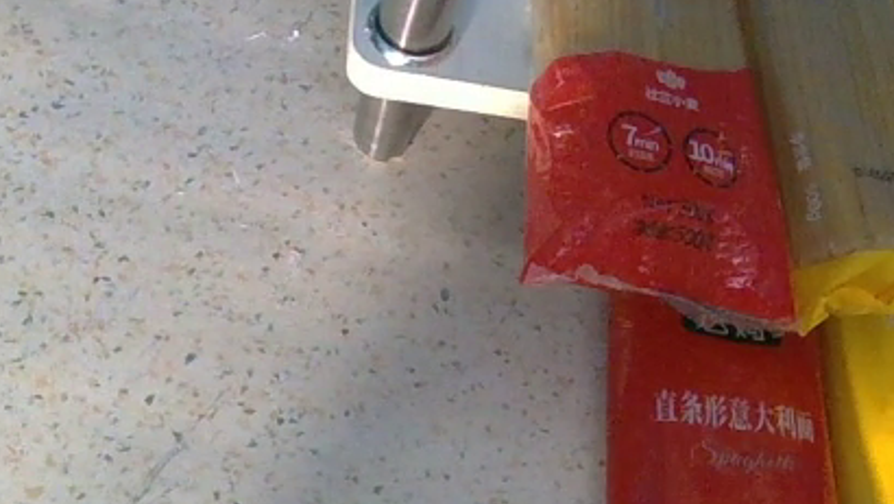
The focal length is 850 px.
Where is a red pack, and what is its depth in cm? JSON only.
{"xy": [716, 409], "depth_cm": 29.7}
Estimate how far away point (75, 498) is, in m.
0.26
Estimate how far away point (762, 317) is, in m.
0.26
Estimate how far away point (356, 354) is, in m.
0.30
